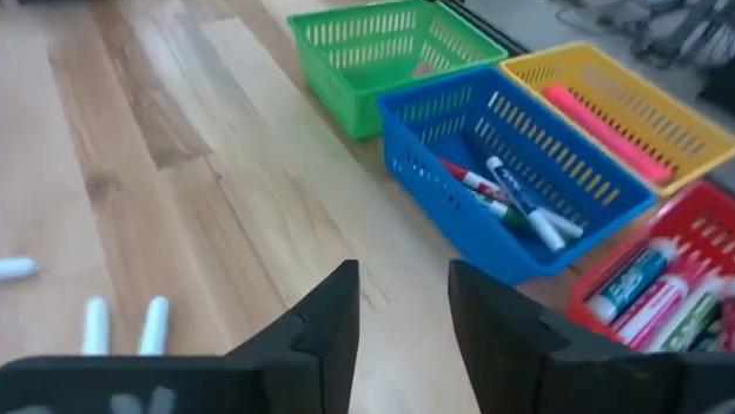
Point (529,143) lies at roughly 29 cm from the camera.
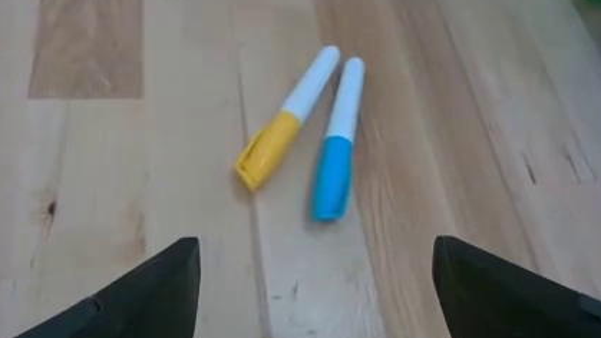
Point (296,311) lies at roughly 17 cm from the camera.
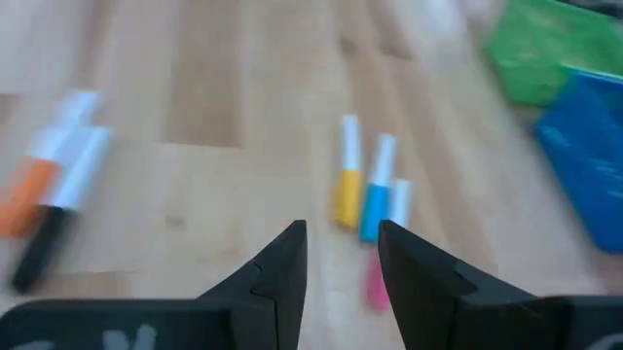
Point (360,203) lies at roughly 21 cm from the camera.
